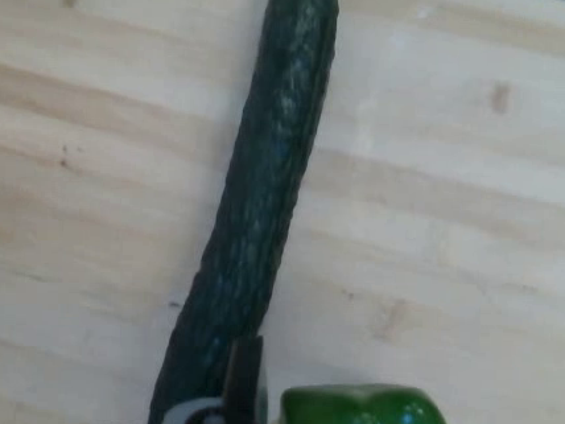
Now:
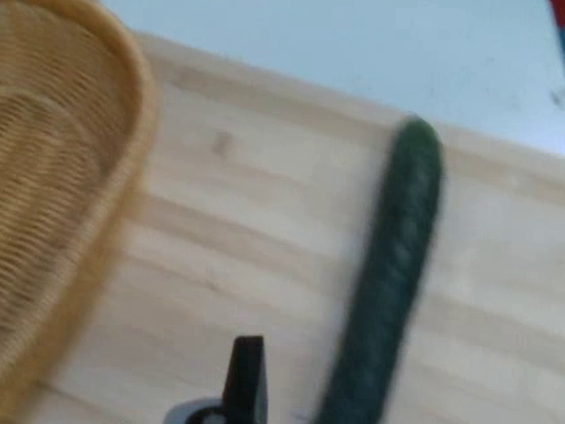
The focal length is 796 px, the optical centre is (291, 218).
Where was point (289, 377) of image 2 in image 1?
[163, 261]
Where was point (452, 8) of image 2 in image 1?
out of view
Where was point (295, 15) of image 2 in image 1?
out of view
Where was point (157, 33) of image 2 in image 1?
out of view
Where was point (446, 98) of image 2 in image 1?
out of view
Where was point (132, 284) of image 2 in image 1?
out of view
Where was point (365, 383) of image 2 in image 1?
[244, 259]
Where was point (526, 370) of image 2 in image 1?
[438, 228]
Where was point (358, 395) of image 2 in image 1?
[236, 273]
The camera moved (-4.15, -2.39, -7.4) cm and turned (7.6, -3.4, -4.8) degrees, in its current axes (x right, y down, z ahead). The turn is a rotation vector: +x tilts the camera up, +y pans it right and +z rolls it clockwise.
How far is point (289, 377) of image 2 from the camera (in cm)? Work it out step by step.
Same point in image 1: (163, 261)
Lens distortion: small
With the camera's turn undone = (163, 261) rotated by (-7.6, 3.4, 4.8) degrees = (202, 358)
Disparity in x = 202 - 289 = -87 px
Pixels from centre = 202 - 291 = -89 px
Depth = (focal length · move right - pixels from centre · move ahead) / disparity = (796 · (-4.15) - (-89) · (-7.4)) / (-87) = (-3303.4 - 658.6) / (-87) = -3962 / (-87) = 45.5 cm
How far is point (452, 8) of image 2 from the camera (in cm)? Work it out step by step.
Same point in image 1: out of view, so can't triangulate
Depth by eye ≈ 67.1 cm
